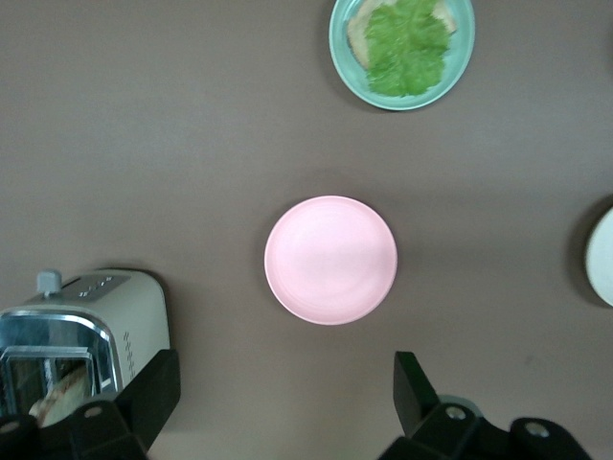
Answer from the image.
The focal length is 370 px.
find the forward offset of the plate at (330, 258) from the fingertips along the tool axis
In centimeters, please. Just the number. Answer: 42.2
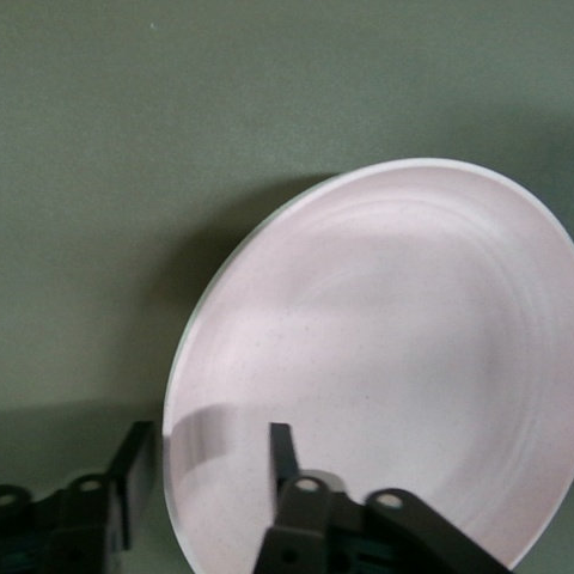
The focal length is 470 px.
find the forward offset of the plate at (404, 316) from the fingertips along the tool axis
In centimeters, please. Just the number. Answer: 3.2
